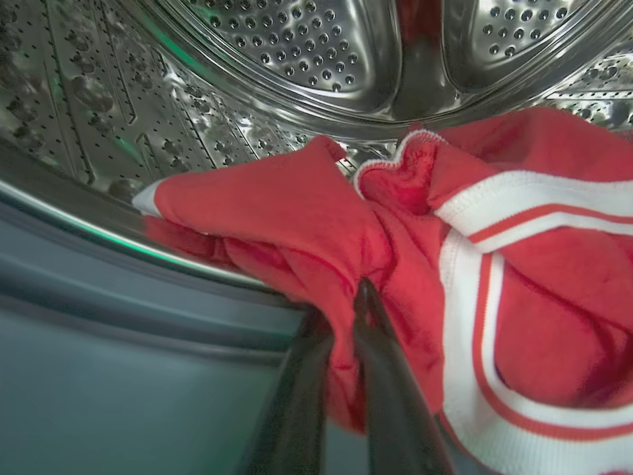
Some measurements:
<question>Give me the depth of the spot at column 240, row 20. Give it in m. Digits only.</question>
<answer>0.324</answer>
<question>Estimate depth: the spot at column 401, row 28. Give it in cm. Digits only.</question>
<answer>30.5</answer>
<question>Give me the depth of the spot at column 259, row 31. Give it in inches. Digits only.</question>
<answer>12.6</answer>
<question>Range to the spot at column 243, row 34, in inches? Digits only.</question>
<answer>12.7</answer>
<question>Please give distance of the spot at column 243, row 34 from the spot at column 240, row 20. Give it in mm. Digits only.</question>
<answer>15</answer>
